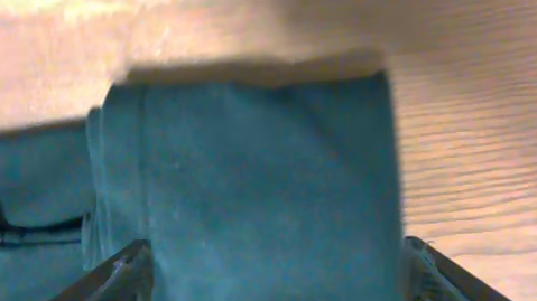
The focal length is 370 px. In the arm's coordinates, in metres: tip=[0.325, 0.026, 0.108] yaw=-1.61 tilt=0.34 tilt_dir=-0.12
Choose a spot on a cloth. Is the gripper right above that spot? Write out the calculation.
Cloth: pixel (240, 171)
Where the gripper would land: (269, 183)
Offset right in the picture ~ -0.015 m
Offset up in the picture ~ 0.005 m
Picture right, in the arm's axes = (cos(yaw), sin(yaw)) = (cos(-1.61), sin(-1.61)) = (-0.039, -0.999)
Picture up, in the arm's axes = (-sin(yaw), cos(yaw)) = (0.999, -0.039)
Move = offset right * picture right + offset up * picture up = -0.015 * (-0.039, -0.999) + 0.005 * (0.999, -0.039) = (0.006, 0.015) m
Target = tip + move = (0.325, 0.026) + (0.006, 0.015) = (0.331, 0.041) m
Distance to move = sqrt(0.006**2 + 0.015**2) = 0.016 m
Lined up (within 0.02 m)? 0.016 < 0.02, so yes
